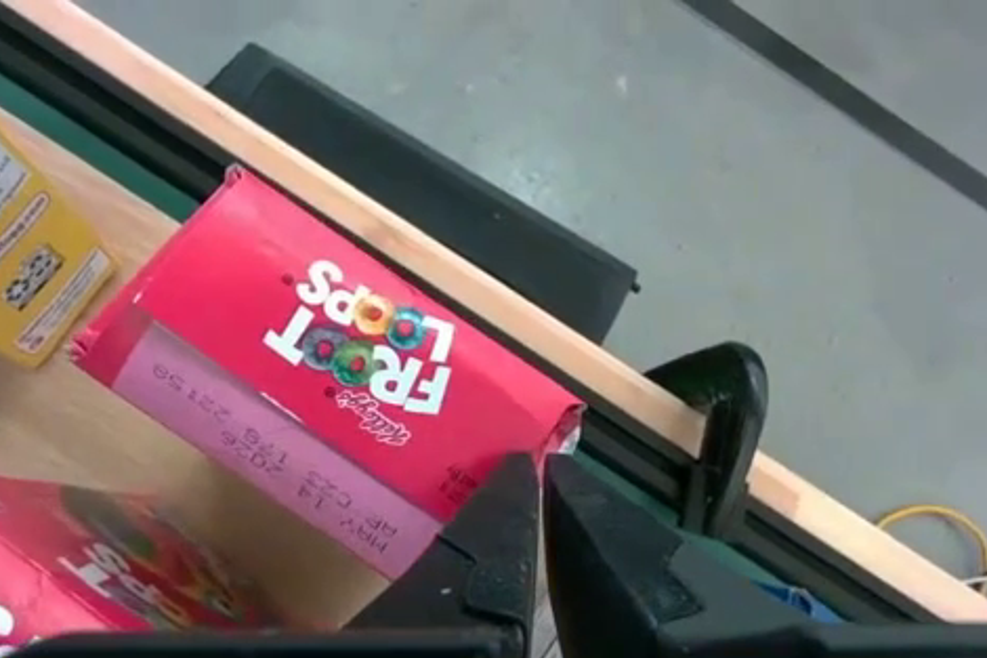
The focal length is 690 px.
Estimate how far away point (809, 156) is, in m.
1.330
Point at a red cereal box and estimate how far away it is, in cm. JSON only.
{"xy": [290, 356], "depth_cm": 10.8}
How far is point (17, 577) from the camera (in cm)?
9.6
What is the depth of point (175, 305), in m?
0.106
